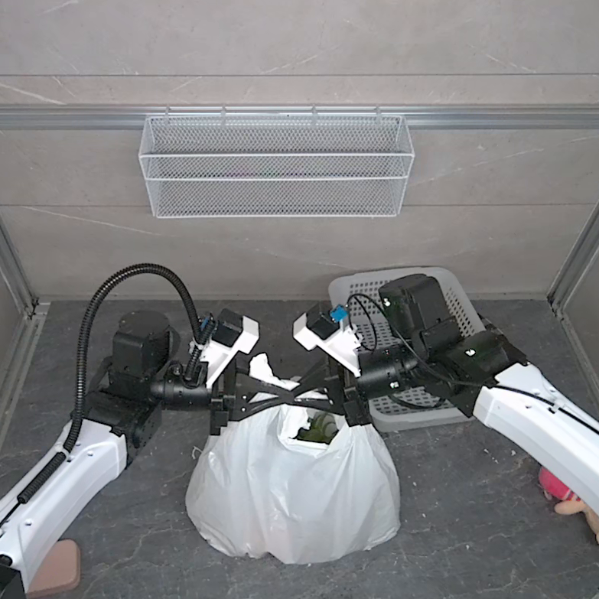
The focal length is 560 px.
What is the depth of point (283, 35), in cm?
84.5
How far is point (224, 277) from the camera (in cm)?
121.3
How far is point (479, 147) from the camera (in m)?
1.00
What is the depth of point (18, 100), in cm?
92.6
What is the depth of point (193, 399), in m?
0.67
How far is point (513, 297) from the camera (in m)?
1.26
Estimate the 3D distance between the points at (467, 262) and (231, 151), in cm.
54.5
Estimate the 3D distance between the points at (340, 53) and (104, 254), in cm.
60.4
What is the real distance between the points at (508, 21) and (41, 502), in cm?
90.9
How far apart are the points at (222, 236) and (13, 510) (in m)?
0.77
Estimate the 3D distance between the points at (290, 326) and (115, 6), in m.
0.56
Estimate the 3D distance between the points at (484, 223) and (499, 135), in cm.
18.5
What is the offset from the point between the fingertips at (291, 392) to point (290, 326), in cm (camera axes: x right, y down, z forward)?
-0.3, -8.2, -5.5
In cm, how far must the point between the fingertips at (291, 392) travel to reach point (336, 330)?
11.7
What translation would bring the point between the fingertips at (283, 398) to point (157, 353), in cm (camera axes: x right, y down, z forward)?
-14.6, -5.9, -7.5
